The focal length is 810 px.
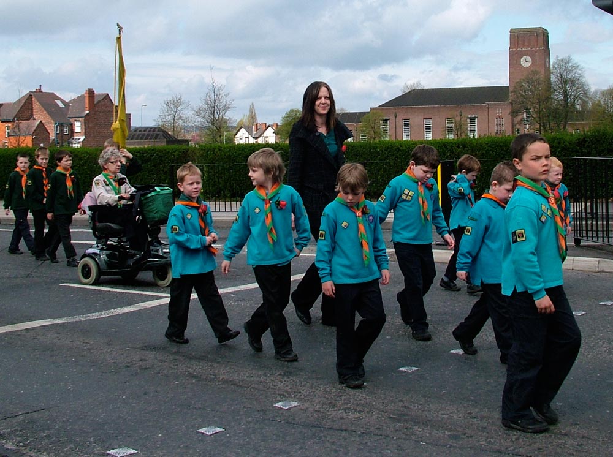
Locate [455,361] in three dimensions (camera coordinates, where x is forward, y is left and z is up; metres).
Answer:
(6.05, -1.11, -0.99)

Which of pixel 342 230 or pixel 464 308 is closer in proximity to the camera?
pixel 342 230

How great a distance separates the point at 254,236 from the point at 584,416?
2.67 meters

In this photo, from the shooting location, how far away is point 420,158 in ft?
22.4

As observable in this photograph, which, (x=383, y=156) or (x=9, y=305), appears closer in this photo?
(x=9, y=305)

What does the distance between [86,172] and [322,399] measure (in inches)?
904

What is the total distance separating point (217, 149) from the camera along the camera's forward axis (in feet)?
83.5

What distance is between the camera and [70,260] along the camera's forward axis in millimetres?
11703

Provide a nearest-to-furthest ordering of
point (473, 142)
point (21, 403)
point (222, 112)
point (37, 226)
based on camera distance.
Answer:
point (21, 403) → point (37, 226) → point (473, 142) → point (222, 112)

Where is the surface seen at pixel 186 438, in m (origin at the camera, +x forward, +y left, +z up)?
(4.52, 0.67, -1.17)

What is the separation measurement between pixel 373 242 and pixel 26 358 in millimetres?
2908

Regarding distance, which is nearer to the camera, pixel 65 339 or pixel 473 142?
pixel 65 339

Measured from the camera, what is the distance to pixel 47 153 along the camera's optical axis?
511 inches

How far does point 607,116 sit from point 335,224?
221ft

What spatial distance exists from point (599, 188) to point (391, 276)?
14.1 ft

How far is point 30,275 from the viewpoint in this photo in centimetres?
1095

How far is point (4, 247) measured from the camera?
14234mm

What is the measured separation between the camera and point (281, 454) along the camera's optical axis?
4.24m

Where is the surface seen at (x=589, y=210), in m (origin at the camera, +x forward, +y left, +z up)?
(13.18, -4.59, 0.29)

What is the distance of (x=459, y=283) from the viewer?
952 centimetres

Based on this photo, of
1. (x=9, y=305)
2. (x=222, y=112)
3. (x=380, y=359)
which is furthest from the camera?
(x=222, y=112)

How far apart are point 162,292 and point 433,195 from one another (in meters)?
3.75

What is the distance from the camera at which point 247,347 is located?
263 inches
